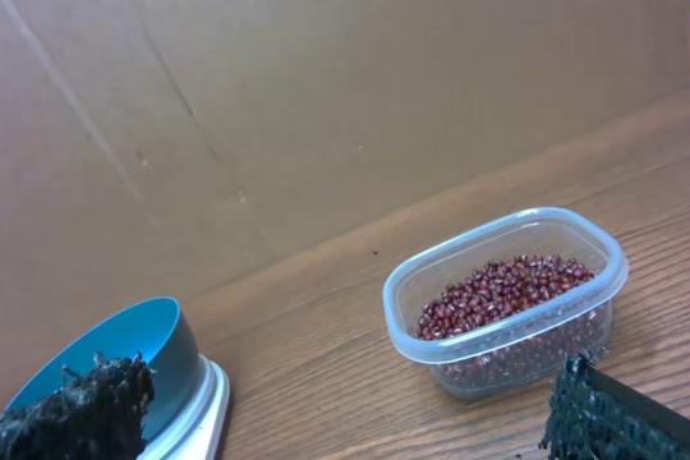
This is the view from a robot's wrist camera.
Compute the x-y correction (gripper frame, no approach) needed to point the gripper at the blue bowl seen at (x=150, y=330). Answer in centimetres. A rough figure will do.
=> To line the gripper up with the blue bowl seen at (x=150, y=330) in its own frame, it should move 22 cm left and 21 cm down.
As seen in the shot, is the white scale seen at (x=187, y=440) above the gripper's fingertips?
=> No.
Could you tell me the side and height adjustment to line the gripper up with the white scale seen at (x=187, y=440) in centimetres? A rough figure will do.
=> Move 14 cm left and 23 cm down to align with the white scale.
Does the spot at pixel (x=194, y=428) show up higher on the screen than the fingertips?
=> No.
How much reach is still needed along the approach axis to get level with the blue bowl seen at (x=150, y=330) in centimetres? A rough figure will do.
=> 28 cm ahead.
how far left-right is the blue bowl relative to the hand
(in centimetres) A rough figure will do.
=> Roughly 22 cm left.
